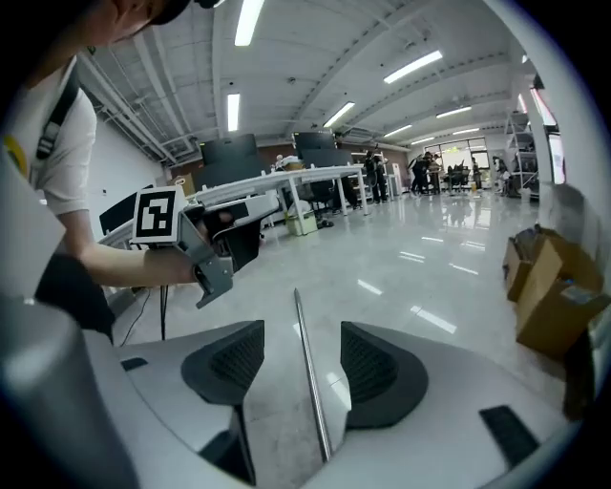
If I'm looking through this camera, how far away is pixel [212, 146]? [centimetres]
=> It's roughly 128.2 centimetres from the lens.
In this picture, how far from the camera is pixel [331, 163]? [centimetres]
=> Estimated at 183.7 centimetres.
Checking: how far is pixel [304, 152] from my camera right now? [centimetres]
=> Close to 163.9 centimetres.
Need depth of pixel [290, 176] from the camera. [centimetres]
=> That's 160.8 centimetres.
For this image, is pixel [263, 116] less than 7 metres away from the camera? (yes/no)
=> yes
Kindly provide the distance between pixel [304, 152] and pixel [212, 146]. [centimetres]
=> Straight line: 110.9 centimetres.
